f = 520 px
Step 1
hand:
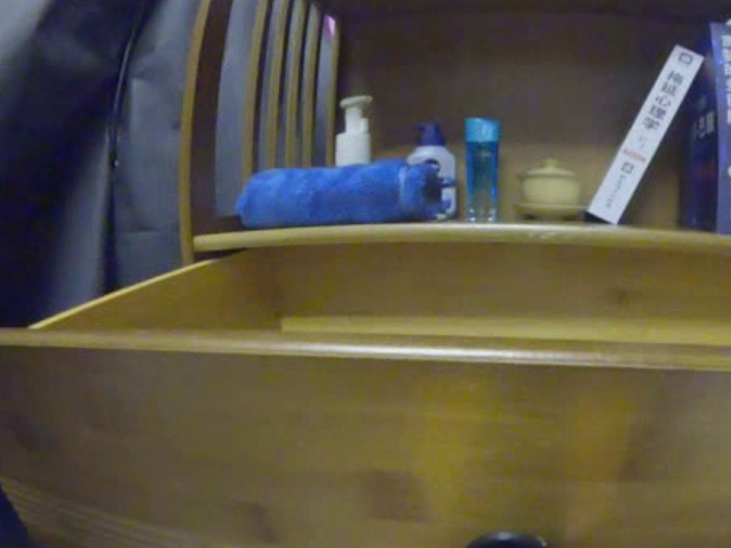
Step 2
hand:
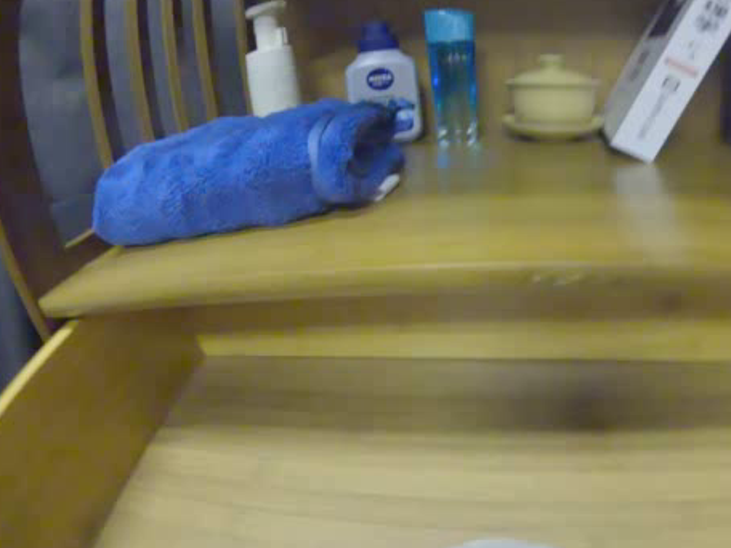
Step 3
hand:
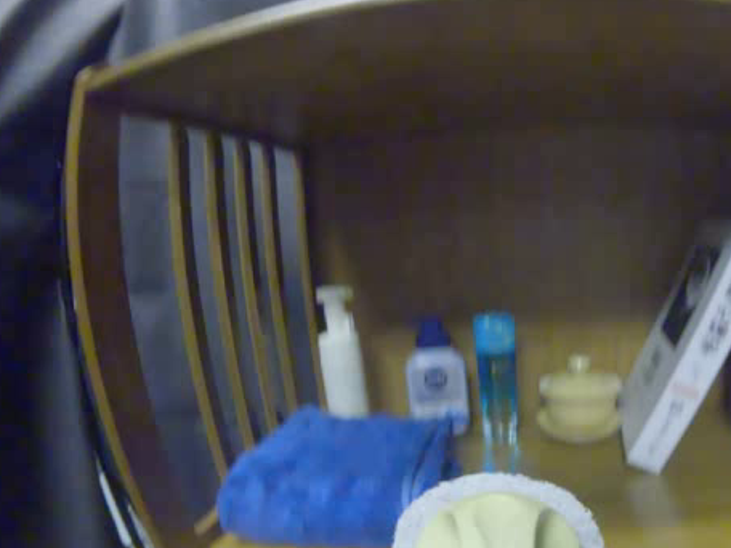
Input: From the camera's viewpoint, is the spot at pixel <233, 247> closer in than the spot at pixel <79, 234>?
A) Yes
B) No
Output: B) No
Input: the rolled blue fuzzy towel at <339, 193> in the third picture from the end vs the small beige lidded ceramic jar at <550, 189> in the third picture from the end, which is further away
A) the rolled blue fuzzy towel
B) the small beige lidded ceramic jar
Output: B) the small beige lidded ceramic jar
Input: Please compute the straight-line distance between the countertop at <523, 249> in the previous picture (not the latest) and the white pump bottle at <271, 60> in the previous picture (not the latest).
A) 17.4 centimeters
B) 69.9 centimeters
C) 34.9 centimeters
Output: C) 34.9 centimeters
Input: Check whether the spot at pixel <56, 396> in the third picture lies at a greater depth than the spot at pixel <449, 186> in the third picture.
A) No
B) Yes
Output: B) Yes
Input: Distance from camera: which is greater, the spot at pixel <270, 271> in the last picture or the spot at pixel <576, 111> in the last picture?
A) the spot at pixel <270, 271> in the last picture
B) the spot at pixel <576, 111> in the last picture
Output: A) the spot at pixel <270, 271> in the last picture
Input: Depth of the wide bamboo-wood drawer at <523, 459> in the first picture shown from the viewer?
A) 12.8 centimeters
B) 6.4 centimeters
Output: A) 12.8 centimeters
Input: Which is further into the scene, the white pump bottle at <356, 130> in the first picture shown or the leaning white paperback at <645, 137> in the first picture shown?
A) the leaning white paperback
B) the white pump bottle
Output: B) the white pump bottle
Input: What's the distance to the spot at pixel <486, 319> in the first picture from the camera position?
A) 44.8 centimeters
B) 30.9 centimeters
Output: A) 44.8 centimeters
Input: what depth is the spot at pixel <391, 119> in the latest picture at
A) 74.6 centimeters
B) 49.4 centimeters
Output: B) 49.4 centimeters
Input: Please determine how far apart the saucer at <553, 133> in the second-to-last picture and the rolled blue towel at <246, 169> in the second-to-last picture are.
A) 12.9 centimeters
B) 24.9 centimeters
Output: B) 24.9 centimeters
